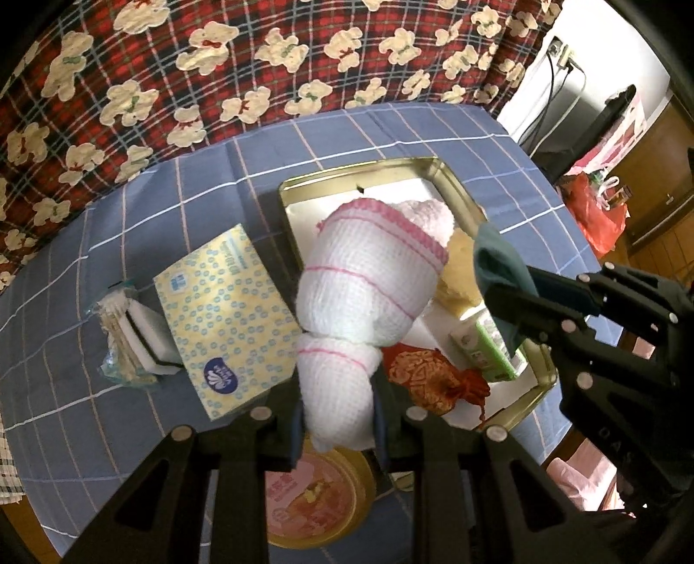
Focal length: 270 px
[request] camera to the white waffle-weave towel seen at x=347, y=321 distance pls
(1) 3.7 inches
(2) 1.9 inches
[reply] (1) 3.7 inches
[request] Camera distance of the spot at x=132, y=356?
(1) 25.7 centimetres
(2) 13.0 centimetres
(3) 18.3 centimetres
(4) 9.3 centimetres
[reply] (3) 18.3 centimetres
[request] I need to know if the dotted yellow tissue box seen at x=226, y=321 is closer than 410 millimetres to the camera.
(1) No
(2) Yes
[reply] (2) Yes
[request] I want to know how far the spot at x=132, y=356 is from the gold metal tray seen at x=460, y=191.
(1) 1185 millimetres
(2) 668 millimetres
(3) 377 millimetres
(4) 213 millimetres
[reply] (3) 377 millimetres
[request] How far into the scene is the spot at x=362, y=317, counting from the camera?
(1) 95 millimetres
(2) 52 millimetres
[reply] (1) 95 millimetres
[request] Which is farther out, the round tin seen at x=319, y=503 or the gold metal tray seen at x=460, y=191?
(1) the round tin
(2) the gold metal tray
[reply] (2) the gold metal tray
